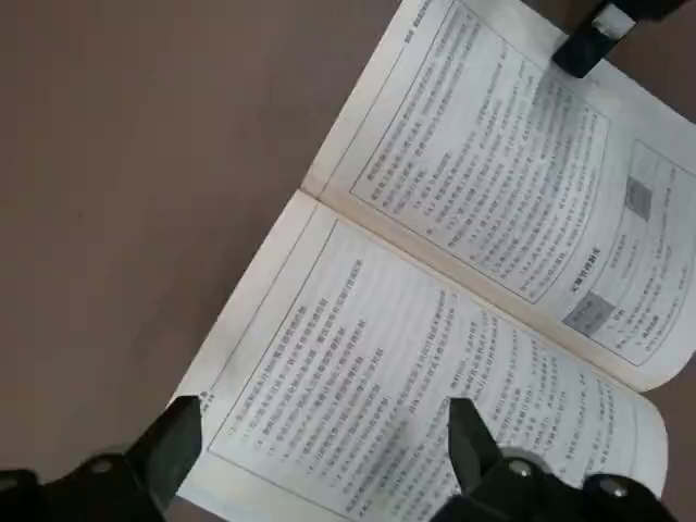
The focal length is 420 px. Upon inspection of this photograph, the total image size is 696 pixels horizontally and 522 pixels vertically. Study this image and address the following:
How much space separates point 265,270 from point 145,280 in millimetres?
69

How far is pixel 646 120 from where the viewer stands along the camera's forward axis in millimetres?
248

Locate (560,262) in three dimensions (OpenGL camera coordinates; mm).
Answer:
(110, 2, -220)

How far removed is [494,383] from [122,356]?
0.182 meters

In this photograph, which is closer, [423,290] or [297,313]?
[297,313]

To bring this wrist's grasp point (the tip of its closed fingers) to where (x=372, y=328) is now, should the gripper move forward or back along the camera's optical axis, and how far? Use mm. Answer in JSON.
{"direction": "forward", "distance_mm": 35}

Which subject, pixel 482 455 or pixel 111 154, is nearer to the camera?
pixel 482 455

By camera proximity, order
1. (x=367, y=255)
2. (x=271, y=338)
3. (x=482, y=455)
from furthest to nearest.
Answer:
(x=367, y=255)
(x=271, y=338)
(x=482, y=455)

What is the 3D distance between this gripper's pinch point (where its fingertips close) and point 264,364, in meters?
0.039

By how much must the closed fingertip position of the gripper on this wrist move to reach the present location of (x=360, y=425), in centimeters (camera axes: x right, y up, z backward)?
(1.3, -2.1, -3.4)

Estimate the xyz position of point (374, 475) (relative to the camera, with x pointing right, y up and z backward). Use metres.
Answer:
(0.011, -0.097, -0.195)

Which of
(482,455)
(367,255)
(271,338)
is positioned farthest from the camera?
(367,255)

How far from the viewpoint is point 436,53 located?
20.6cm

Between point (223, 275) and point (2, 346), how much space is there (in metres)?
0.105

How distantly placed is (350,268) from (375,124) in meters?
0.069

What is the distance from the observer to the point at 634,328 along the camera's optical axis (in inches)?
9.22

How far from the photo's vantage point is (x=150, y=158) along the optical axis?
20.9 cm

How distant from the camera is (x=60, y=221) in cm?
20.1

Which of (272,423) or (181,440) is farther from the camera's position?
(272,423)

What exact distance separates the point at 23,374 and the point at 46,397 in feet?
0.049

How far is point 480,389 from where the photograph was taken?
0.201 m

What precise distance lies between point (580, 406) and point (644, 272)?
8.0 cm

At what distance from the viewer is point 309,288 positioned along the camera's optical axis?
0.187 meters

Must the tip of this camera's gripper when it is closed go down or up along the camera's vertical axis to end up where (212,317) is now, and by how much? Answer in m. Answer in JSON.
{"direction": "up", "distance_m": 0.025}

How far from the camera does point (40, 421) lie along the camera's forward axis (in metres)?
0.198

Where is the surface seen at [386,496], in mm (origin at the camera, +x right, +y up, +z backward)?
(17, -108, -197)

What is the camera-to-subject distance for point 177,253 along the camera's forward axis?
0.211 meters
